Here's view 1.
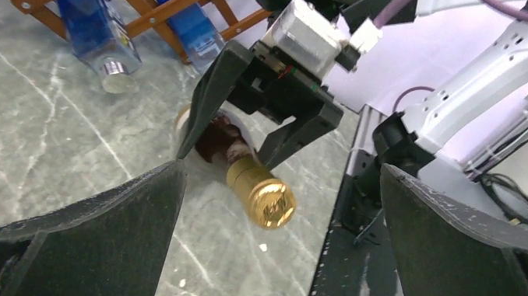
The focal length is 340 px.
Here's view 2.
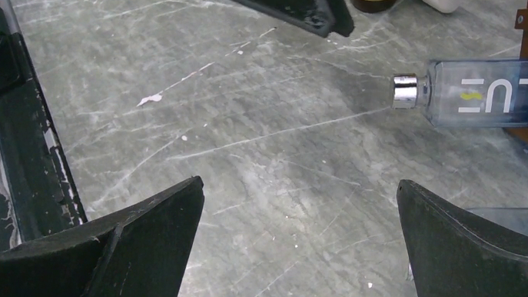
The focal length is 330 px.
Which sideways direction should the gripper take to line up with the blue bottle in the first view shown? left
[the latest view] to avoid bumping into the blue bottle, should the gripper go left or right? left
